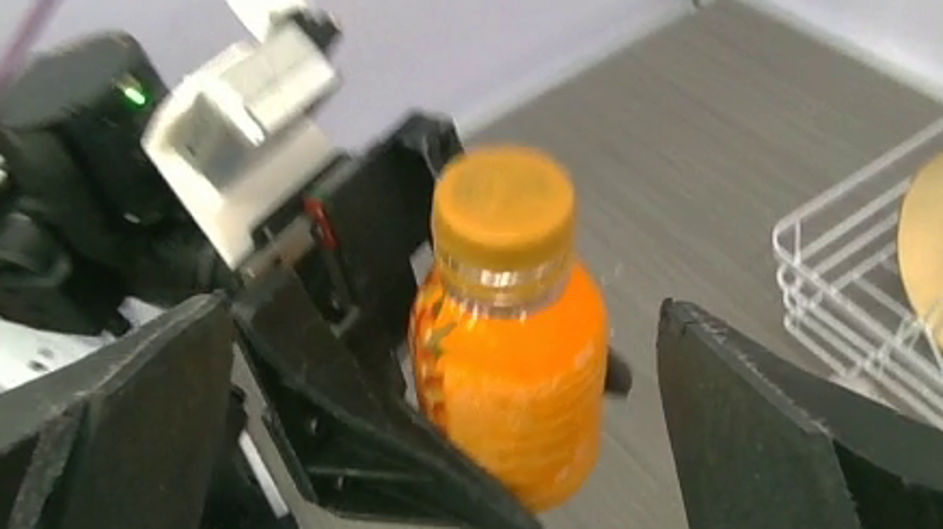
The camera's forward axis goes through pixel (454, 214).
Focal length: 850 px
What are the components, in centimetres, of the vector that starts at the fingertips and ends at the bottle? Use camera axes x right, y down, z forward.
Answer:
(1.9, 1.3, 9.1)
